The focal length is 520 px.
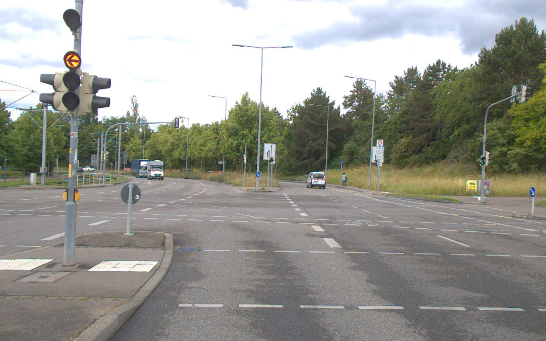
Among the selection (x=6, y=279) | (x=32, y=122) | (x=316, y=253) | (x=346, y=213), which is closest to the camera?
(x=6, y=279)

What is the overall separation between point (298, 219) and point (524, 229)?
6.90 meters

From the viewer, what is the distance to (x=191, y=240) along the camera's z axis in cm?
1135

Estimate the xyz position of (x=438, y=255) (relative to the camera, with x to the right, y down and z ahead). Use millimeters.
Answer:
(3139, 1545, 9832)

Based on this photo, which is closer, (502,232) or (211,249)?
(211,249)

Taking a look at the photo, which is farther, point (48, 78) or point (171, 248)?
point (171, 248)

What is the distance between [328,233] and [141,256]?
5.66 m

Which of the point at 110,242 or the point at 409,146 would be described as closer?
the point at 110,242

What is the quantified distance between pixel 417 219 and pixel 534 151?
3488 cm

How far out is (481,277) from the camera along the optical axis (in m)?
7.72

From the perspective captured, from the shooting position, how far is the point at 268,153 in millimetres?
53424

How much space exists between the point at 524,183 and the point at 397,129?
3689cm

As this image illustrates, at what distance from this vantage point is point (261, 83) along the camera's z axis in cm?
4284

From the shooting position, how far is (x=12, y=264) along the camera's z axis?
26.7 feet

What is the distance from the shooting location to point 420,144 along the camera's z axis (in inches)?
2775

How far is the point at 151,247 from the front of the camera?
1016 centimetres

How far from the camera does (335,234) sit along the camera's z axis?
1306 centimetres

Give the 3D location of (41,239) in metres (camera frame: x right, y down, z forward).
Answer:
(-4.93, 1.40, 11.27)

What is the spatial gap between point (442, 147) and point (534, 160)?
19072mm

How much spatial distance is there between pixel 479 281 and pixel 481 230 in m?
7.46

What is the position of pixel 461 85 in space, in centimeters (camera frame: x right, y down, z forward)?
(2137, -926, 5889)

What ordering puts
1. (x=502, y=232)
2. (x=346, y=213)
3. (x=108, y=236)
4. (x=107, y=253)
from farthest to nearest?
(x=346, y=213) > (x=502, y=232) > (x=108, y=236) > (x=107, y=253)

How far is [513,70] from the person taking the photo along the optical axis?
5205 cm
